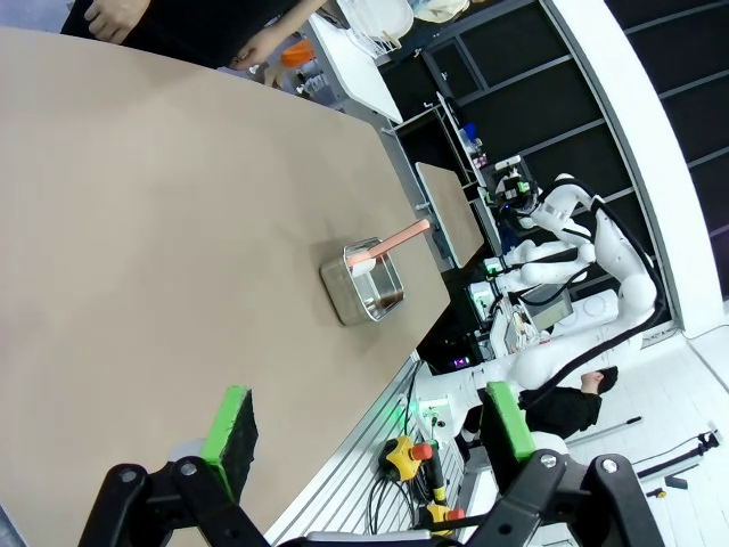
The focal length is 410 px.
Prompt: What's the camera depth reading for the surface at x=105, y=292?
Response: 12.4 inches

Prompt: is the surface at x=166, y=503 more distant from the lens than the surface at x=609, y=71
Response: no

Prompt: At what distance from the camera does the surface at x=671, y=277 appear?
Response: 135.7 inches

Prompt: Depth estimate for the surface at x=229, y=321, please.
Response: 17.3 inches

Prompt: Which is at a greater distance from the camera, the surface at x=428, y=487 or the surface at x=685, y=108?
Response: the surface at x=685, y=108

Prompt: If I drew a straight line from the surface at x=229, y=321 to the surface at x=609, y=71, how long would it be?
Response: 167.8 inches

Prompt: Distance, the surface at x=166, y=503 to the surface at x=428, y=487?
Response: 39.9 inches

